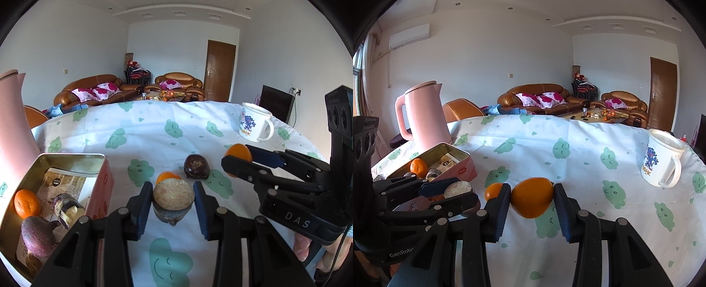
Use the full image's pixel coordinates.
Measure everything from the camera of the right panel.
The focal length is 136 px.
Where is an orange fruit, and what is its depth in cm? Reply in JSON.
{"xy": [531, 199], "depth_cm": 10.5}
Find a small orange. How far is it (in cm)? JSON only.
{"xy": [493, 192], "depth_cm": 18.2}
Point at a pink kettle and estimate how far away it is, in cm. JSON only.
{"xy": [423, 119], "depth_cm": 29.6}
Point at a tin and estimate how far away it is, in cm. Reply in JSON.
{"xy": [457, 148], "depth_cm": 27.3}
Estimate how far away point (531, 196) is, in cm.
10.6
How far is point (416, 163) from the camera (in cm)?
22.9
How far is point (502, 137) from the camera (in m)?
0.381
